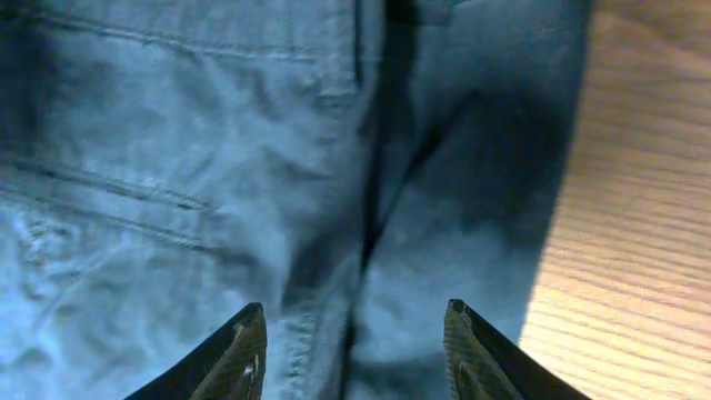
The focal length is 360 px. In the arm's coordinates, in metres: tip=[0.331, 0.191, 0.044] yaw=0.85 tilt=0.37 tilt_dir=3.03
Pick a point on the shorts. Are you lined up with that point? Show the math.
Shorts: at (290, 155)
Spot straight below the gripper: (381, 267)
Error right in the picture: about -0.037 m
Error up in the picture: about 0.046 m
Picture right, in the arm's axes = (cos(yaw), sin(yaw)) = (cos(0.85), sin(0.85)) = (0.660, 0.751)
Picture up, in the arm's axes = (-sin(yaw), cos(yaw)) = (-0.751, 0.660)
Move = error right * picture right + error up * picture up = -0.037 * (0.660, 0.751) + 0.046 * (-0.751, 0.660) = (-0.059, 0.003) m
New position = tip + move = (0.331, 0.191) + (-0.059, 0.003) = (0.272, 0.194) m
Distance to move = sqrt((-0.059)^2 + 0.003^2) = 0.059 m
Lined up (within 0.02 m)? 0.059 >= 0.02, so no
